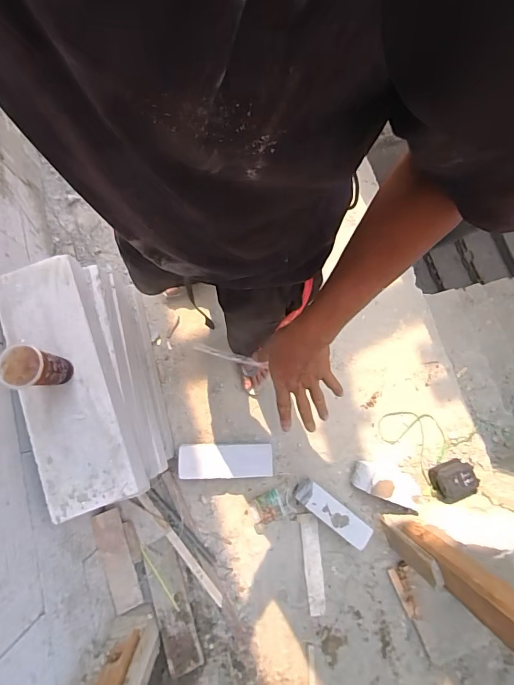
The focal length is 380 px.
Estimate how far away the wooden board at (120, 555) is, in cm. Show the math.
Edge pixels: (102, 511), (130, 610)
True span ~ 30.7 cm
Span in pixels = sqrt((130 - 102)**2 + (610 - 511)**2) = 103 px
Distance from the camera = focal length * true span / span in pixels = 380 * 30.7 / 103 = 113.3 cm
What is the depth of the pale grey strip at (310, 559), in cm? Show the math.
Edge pixels: (307, 513), (318, 616)
True span ~ 33.6 cm
Span in pixels = sqrt((318 - 307)**2 + (616 - 513)**2) = 104 px
Distance from the camera = focal length * true span / span in pixels = 380 * 33.6 / 104 = 122.8 cm
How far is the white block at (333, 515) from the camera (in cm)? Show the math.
Edge pixels: (297, 485), (368, 542)
True span ~ 29.2 cm
Span in pixels = sqrt((368 - 297)**2 + (542 - 485)**2) = 91 px
Distance from the camera = focal length * true span / span in pixels = 380 * 29.2 / 91 = 121.9 cm
